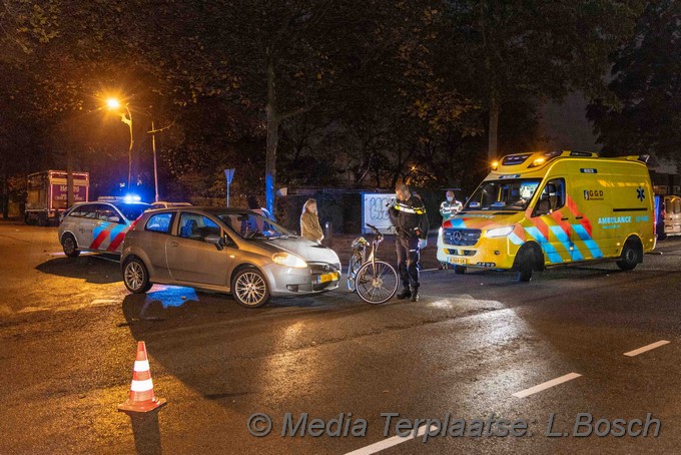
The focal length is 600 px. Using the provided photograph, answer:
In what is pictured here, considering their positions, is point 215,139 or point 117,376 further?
point 215,139

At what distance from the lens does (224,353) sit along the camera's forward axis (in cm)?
664

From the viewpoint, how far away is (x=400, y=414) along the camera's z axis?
187 inches

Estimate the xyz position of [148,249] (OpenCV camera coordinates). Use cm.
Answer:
(-329, 37, 1023)

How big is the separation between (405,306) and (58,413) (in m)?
5.65

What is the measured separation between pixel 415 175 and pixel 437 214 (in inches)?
532

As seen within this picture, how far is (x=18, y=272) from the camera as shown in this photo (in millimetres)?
13586

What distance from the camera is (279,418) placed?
470 cm

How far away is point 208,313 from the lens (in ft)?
29.3

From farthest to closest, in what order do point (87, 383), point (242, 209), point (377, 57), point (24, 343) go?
point (377, 57) > point (242, 209) > point (24, 343) > point (87, 383)

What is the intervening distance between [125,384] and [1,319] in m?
4.18

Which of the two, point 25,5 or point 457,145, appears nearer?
point 25,5

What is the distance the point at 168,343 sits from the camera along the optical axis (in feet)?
23.2

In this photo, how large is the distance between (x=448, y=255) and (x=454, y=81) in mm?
12278

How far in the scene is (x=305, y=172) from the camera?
38156 millimetres

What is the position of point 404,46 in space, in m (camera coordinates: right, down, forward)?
(1.81, -5.15, 17.02)

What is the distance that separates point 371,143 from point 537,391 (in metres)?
32.9

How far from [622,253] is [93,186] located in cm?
5352

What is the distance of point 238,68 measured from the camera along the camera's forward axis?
17.8 meters

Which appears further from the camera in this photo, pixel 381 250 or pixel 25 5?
pixel 381 250

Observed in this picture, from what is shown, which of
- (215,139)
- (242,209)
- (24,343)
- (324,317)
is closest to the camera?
(24,343)

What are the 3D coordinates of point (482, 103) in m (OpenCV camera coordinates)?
(5.60, -4.89, 23.62)

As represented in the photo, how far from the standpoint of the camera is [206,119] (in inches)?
1257
